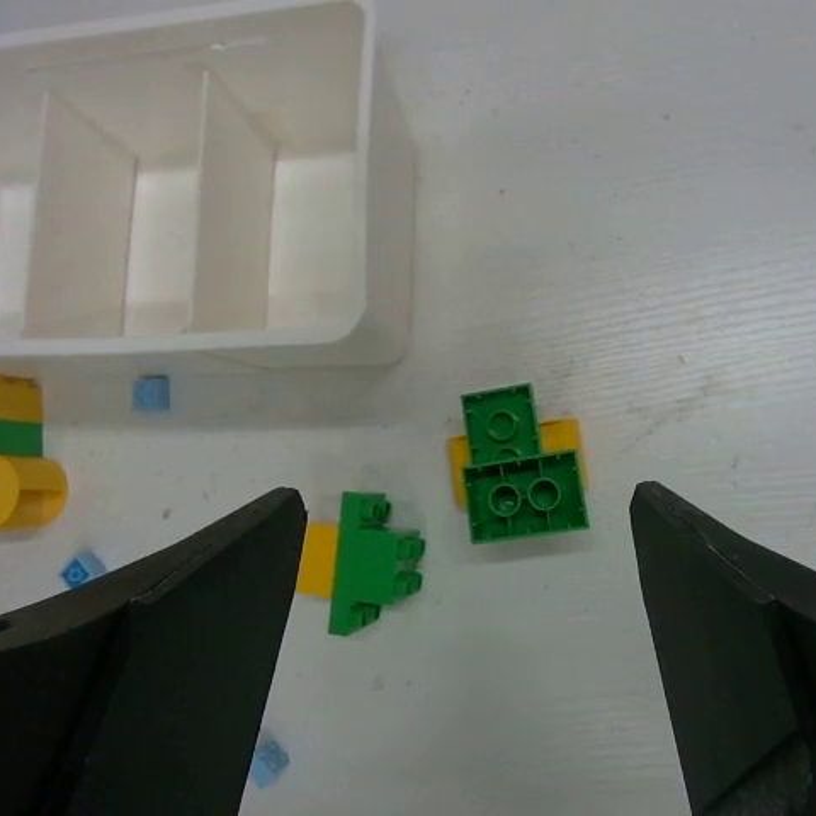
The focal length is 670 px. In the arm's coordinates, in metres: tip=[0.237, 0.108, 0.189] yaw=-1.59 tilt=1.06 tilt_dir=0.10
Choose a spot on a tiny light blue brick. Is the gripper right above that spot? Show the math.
Tiny light blue brick: at (269, 764)
Going straight down, the gripper lands at: (543, 511)
Gap right in the image ≈ -0.145 m
Gap up in the image ≈ -0.120 m
Image right, in the arm's axes = (cos(yaw), sin(yaw)) = (cos(-1.59), sin(-1.59)) = (-0.019, -1.000)
Image up, in the arm's axes = (-sin(yaw), cos(yaw)) = (1.000, -0.019)
Move = gap right · image right + gap up · image up = -0.145 · (-0.019, -1.000) + (-0.120) · (1.000, -0.019) = (-0.117, 0.147) m
Target = tip + move = (0.237, 0.108) + (-0.117, 0.147) = (0.120, 0.255) m
Length of the move = √((-0.117)² + 0.147²) = 0.188 m
Lined up (within 0.02 m)? 0.188 ≥ 0.02, so no
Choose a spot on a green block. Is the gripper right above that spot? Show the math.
Green block: at (529, 497)
Going straight down, the gripper lands at: (543, 511)
Gap right in the image ≈ -0.005 m
Gap up in the image ≈ 0.006 m
Image right, in the arm's axes = (cos(yaw), sin(yaw)) = (cos(-1.59), sin(-1.59)) = (-0.019, -1.000)
Image up, in the arm's axes = (-sin(yaw), cos(yaw)) = (1.000, -0.019)
Move = gap right · image right + gap up · image up = -0.005 · (-0.019, -1.000) + 0.006 · (1.000, -0.019) = (0.006, 0.005) m
Target = tip + move = (0.237, 0.108) + (0.006, 0.005) = (0.243, 0.113) m
Length of the move = √(0.006² + 0.005²) = 0.008 m
Lined up (within 0.02 m)? 0.008 < 0.02, so yes
